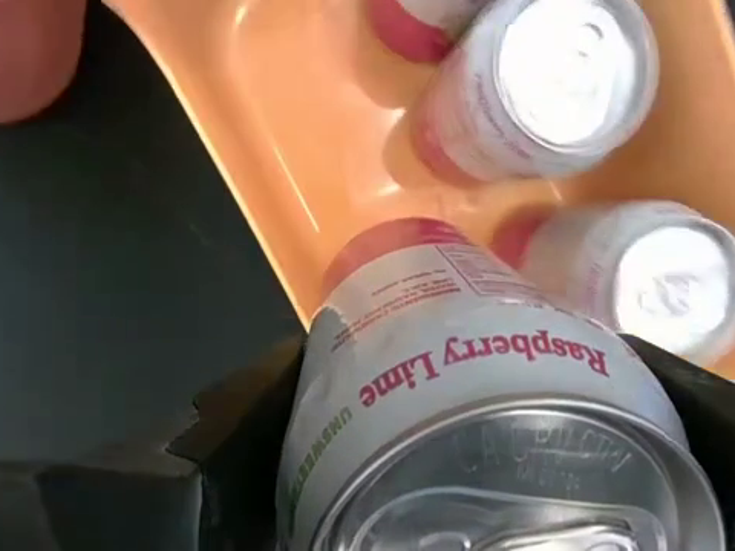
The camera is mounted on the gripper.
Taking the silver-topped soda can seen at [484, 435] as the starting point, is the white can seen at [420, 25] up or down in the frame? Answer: up
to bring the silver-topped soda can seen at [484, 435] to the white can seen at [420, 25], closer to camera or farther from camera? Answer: farther
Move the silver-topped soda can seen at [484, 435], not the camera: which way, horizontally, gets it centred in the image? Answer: left
